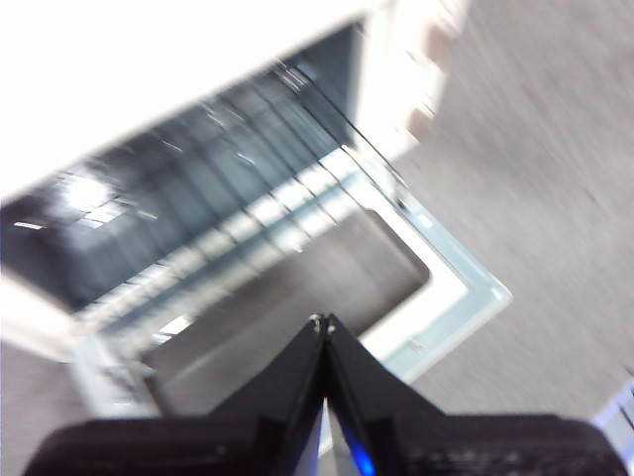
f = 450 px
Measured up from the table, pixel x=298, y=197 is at 45 millimeters.
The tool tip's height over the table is 244 millimeters.
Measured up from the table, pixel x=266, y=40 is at 206 millimeters.
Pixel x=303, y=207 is 30 millimeters above the table.
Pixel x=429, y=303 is 47 millimeters above the table.
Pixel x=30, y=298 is 121 millimeters above the table.
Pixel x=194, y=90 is 203 millimeters above the table.
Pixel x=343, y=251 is 0 millimeters above the table.
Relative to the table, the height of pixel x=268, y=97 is 39 millimeters.
